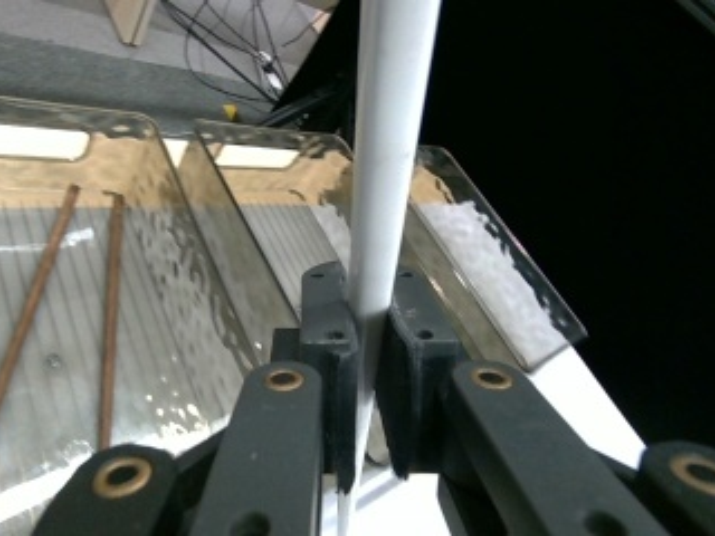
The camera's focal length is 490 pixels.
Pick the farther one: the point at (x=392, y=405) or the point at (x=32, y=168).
point at (x=32, y=168)
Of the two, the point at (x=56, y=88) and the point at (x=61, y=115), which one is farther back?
point at (x=56, y=88)
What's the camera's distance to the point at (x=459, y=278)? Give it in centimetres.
42.8
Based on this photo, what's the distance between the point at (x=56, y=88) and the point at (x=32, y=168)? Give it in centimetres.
120.9
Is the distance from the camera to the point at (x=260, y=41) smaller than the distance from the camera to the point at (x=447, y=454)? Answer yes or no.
no
